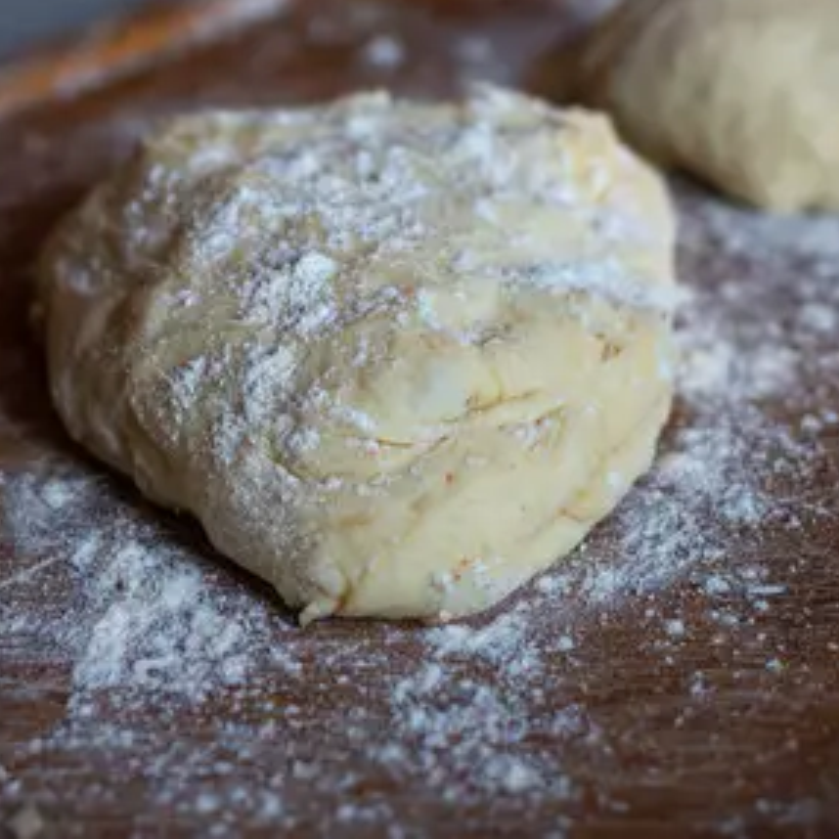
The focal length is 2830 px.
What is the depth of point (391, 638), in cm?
52.4
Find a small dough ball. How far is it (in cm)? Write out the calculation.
Pixel: (371, 341)
Endpoints: (48, 330), (670, 353)
Size in the image = √((670 − 48)² + (353 − 330)²) = 622 px
True size ≈ 12.0 cm
Distance from the camera = focal length × true size ÷ size in the image = 2830 × 12.0 ÷ 622 = 54.6 cm
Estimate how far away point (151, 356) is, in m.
0.545
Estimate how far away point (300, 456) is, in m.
0.522
